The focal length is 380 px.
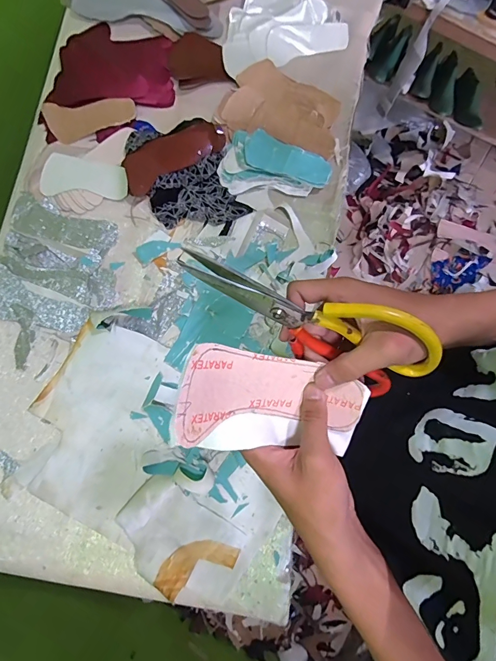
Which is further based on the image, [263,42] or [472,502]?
[263,42]

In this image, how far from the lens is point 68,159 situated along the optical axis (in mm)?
669

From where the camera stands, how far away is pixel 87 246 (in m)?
0.679

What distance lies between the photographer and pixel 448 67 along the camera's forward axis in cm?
131.1

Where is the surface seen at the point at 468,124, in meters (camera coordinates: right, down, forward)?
(0.763, -0.713, 1.306)

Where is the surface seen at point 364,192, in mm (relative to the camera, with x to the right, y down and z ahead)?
(467, -555, 1515)

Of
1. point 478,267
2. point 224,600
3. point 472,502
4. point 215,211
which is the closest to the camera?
point 472,502

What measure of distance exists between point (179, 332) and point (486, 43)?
3.509 feet

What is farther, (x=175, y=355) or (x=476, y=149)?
(x=476, y=149)

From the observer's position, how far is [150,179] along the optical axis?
67.6 cm

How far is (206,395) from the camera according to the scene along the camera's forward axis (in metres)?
0.279

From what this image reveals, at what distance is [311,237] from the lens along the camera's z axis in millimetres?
706

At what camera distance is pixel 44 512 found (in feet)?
2.010

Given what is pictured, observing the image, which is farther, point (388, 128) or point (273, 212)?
point (388, 128)

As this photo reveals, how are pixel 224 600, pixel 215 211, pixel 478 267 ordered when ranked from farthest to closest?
pixel 478 267 > pixel 215 211 > pixel 224 600

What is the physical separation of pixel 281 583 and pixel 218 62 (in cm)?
93.7

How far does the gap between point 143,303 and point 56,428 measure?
0.256 metres

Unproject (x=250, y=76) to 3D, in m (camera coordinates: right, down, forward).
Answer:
(0.004, -0.471, 0.699)

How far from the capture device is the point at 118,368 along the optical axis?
641 millimetres

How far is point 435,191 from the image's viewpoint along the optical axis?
1.524 metres

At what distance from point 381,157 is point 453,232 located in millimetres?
428

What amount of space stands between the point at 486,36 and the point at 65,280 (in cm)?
115.4

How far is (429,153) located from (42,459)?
5.564ft
